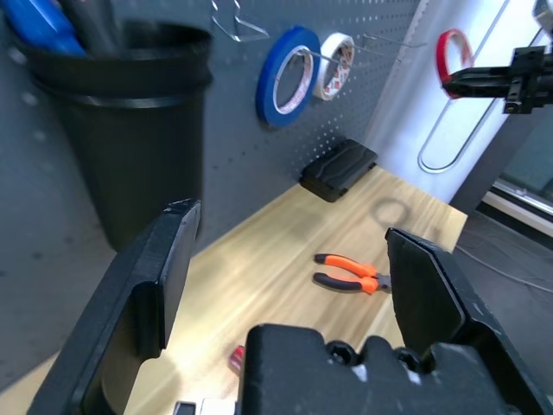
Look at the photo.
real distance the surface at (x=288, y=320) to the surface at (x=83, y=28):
14 inches
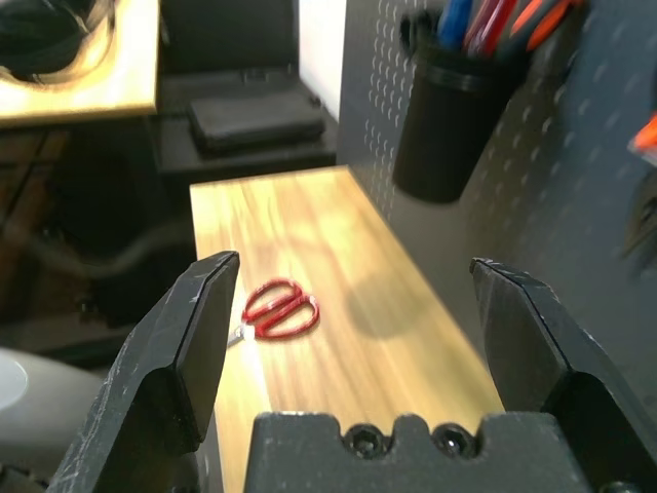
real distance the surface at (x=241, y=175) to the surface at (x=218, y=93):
18 inches
